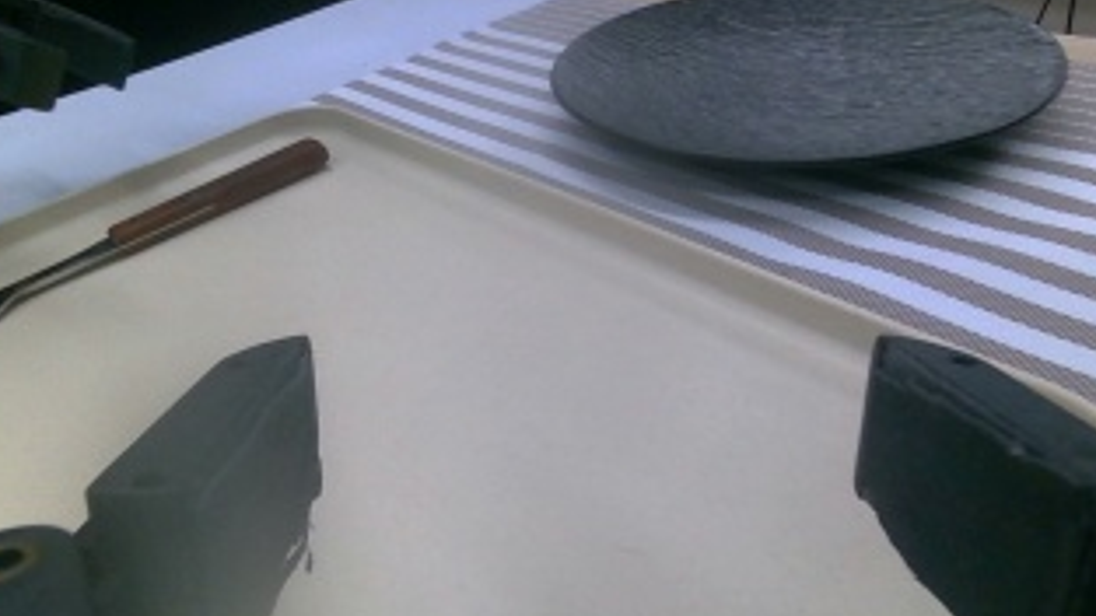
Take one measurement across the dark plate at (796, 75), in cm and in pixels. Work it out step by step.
Real size: about 20.0 cm
Opposite edges: (555, 73), (1066, 73)
Apparent size = 1066 - 555 = 511 px
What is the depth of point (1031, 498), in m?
0.07
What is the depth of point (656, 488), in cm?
18.0
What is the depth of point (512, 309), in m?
0.24
